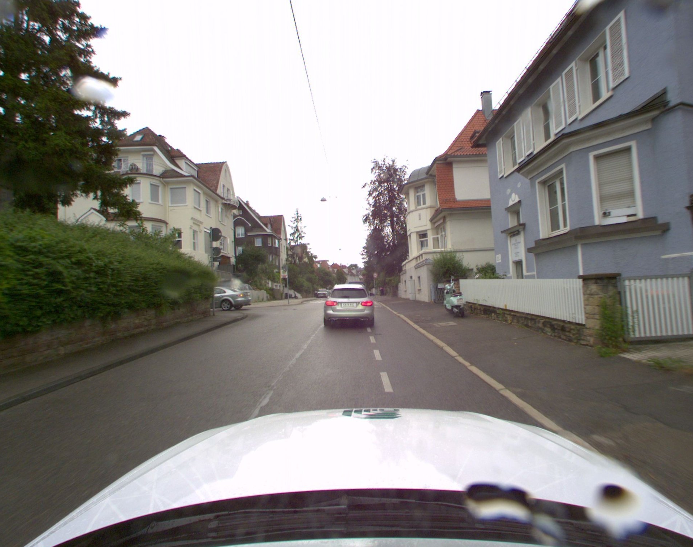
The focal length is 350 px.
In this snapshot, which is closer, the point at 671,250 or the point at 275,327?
the point at 671,250

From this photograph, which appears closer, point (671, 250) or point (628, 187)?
point (671, 250)

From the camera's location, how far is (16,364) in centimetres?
667

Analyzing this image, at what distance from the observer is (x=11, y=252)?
20.7ft

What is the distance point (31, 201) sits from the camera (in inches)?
549

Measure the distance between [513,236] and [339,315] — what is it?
7.61 meters

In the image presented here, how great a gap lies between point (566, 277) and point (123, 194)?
43.8ft

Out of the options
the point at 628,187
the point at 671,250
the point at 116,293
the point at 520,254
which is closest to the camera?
the point at 671,250

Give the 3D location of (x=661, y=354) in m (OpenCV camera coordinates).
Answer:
(4.92, 1.24, 5.18)

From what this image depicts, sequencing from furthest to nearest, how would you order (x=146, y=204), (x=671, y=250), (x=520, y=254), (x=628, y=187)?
(x=146, y=204), (x=520, y=254), (x=628, y=187), (x=671, y=250)

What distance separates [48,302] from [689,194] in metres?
12.3

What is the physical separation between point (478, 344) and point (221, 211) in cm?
3676

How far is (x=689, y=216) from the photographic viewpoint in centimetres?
616

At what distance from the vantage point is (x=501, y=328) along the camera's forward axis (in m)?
9.00

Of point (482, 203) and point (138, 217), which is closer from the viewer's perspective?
point (138, 217)

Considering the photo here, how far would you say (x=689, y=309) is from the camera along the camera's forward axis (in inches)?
241

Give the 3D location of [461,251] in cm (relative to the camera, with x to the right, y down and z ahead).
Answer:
(712, -133, 2118)

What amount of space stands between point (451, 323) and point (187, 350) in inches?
293

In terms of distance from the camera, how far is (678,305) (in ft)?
20.0

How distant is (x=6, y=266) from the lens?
6204 mm

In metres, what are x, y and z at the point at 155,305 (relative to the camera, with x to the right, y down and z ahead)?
(-5.80, 0.97, 11.07)

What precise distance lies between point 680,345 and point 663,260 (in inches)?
76.9

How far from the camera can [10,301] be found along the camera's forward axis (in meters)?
6.15
